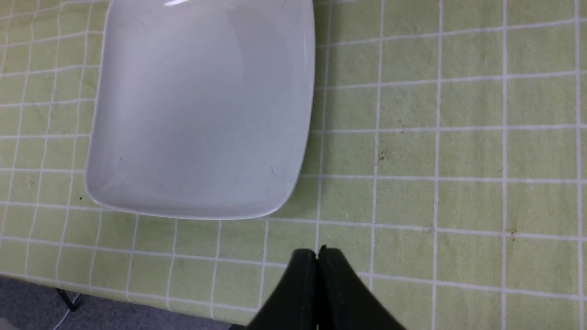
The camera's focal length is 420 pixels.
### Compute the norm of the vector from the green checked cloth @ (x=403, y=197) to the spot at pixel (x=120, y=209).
10.3 inches

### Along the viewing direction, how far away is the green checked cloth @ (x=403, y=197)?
13.1 inches

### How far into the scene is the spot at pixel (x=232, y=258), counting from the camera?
14.9 inches

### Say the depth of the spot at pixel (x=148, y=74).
17.1 inches

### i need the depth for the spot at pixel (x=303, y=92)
14.1 inches

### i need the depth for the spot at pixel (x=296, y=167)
13.5 inches

